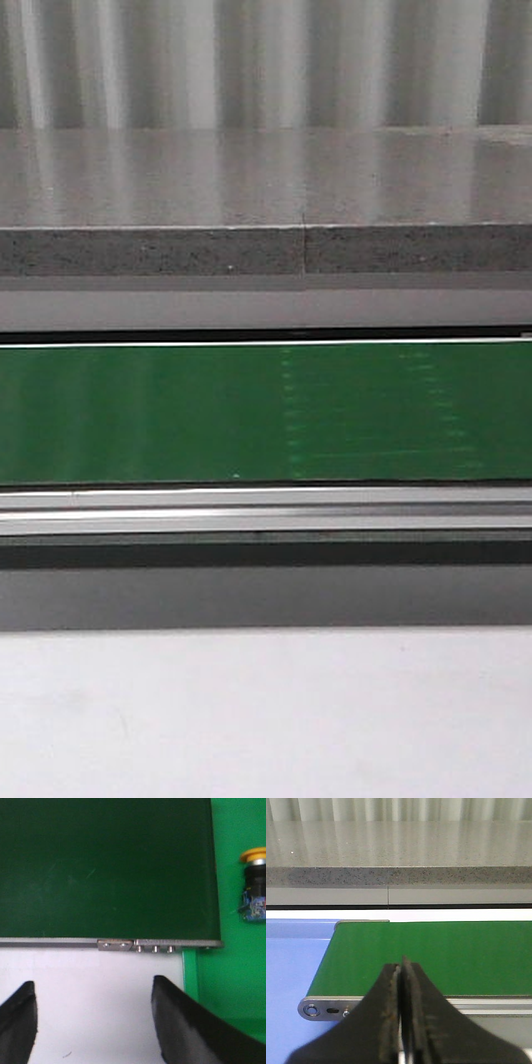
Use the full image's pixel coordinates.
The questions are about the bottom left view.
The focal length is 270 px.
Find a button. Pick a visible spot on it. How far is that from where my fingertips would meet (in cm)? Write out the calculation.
Where the fingertips would meet: pixel (97, 999), depth: about 11.7 cm
Button: pixel (254, 886), depth: about 28.3 cm
Ahead = object depth - fingertip depth = 28.3 - 11.7 = 16.6 cm
Right of the fingertips: about 16.4 cm
Down from the fingertips: about -7.2 cm
Total distance = sqrt(ahead^2 + right^2 + down^2) = sqrt(16.6^2 + 16.4^2 + (-7.2)^2) = 24.4 cm
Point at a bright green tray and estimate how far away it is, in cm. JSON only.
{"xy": [235, 986], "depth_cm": 27.2}
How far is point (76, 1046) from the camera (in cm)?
26.9
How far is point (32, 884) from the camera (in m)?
0.263
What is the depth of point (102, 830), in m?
0.277
